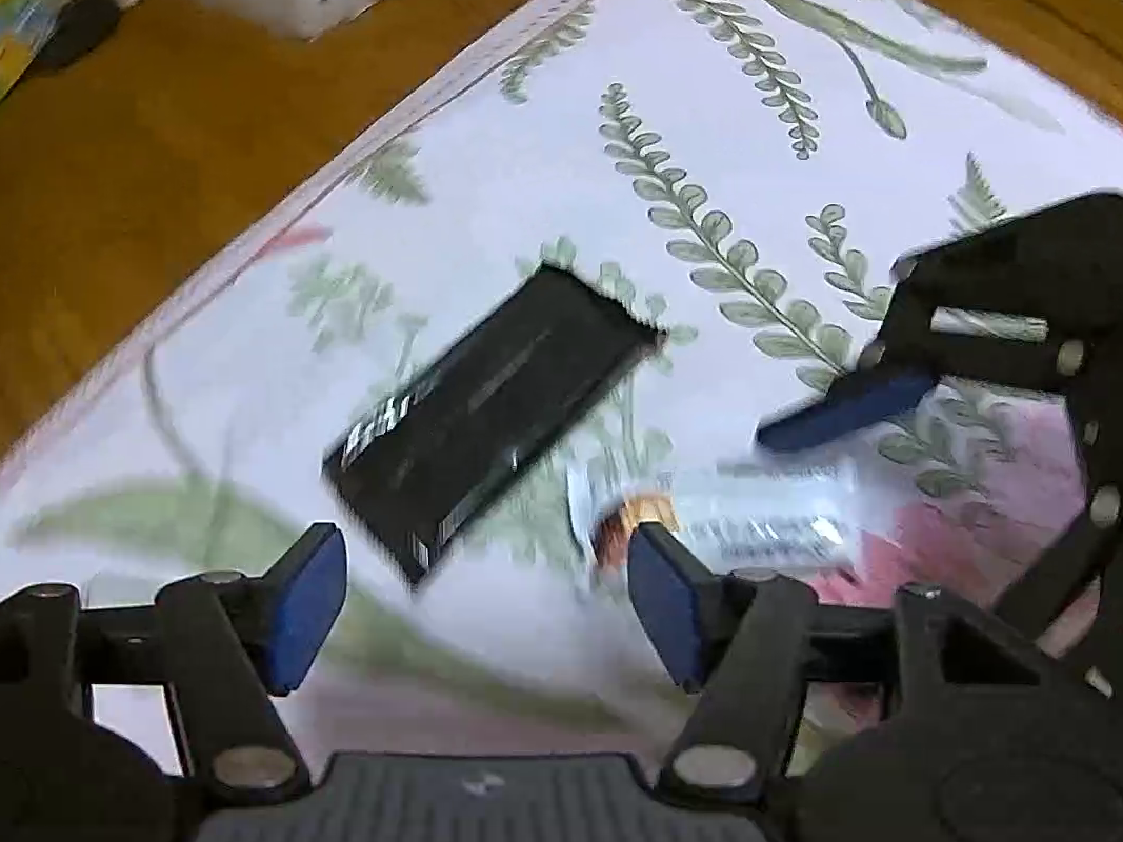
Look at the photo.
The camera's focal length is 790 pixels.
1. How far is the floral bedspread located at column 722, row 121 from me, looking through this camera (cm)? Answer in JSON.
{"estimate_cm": 35.4}
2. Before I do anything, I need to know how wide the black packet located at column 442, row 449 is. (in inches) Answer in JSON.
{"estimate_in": 2.1}
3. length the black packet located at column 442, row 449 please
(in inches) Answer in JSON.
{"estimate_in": 4.8}
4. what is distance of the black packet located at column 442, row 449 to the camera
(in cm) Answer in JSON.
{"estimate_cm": 27.0}
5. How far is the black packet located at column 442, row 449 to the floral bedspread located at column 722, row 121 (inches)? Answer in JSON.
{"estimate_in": 8.4}
